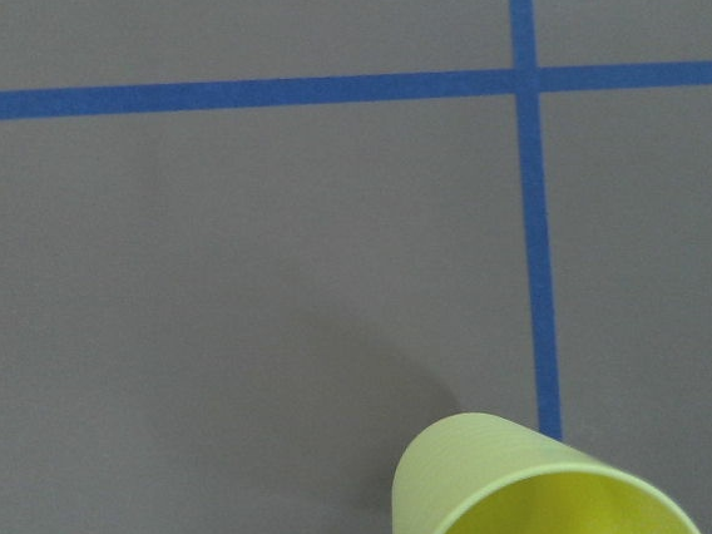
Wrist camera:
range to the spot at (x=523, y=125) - 23 centimetres.
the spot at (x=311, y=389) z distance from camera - 22 centimetres.
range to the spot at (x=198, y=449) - 22 centimetres.
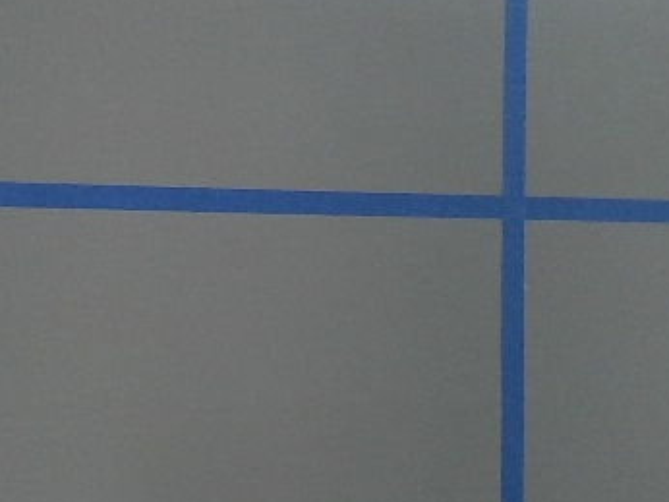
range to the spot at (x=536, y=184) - 40 centimetres.
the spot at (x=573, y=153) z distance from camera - 41 centimetres.
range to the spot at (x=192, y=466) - 36 centimetres.
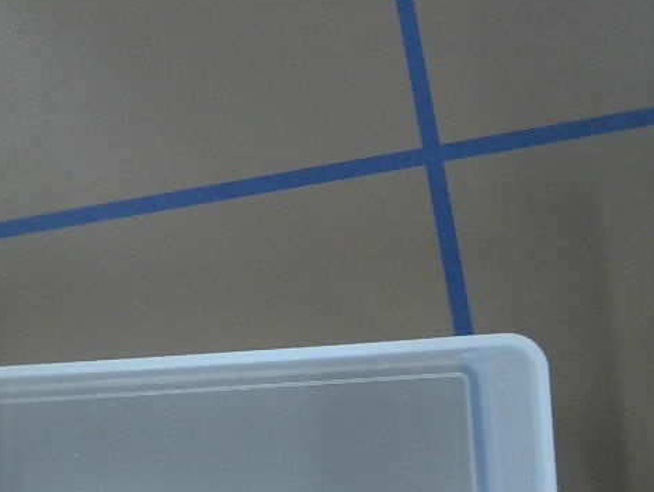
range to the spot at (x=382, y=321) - 35 centimetres.
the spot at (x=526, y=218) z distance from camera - 36 centimetres.
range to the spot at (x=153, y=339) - 36 centimetres.
